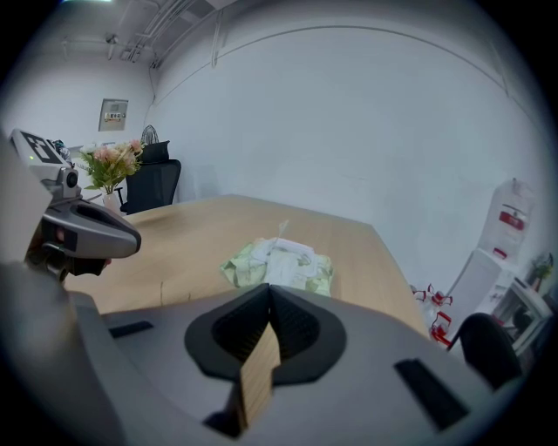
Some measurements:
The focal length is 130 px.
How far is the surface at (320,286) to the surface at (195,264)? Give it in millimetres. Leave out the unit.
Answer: 246
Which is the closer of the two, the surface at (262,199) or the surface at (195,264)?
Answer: surface at (195,264)
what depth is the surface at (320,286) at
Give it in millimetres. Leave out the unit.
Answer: 172
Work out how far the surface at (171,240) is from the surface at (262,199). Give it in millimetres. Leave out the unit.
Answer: 632
